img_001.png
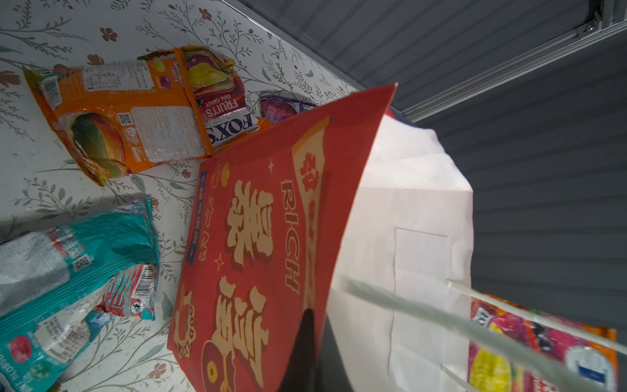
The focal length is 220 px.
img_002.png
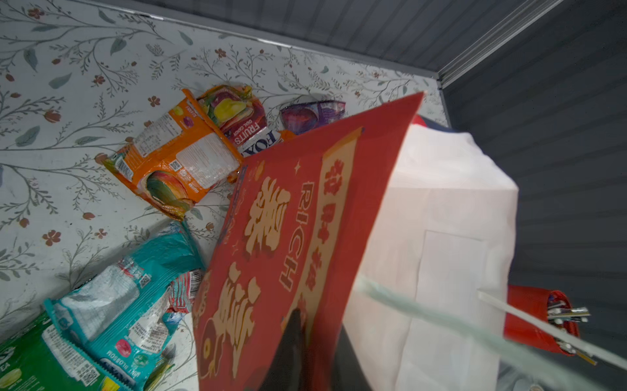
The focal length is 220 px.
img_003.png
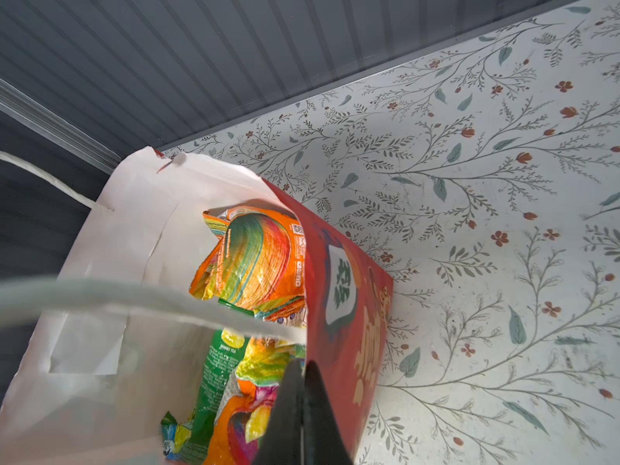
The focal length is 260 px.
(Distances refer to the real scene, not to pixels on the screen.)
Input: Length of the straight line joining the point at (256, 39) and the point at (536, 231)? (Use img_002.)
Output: about 77.2 centimetres
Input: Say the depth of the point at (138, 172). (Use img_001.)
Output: about 26.3 centimetres
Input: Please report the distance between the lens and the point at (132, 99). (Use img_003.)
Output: about 60.3 centimetres
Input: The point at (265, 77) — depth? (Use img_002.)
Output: about 43.4 centimetres
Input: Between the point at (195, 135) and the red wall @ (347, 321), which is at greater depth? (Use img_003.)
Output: the point at (195, 135)
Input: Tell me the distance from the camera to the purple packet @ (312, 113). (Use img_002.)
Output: about 41.7 centimetres
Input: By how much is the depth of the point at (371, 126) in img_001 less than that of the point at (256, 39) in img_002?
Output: 36.8 centimetres
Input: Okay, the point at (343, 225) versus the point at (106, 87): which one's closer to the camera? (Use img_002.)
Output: the point at (343, 225)
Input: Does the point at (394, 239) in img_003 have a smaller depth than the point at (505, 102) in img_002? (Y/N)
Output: Y
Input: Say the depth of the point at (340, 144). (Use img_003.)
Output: about 45.4 centimetres
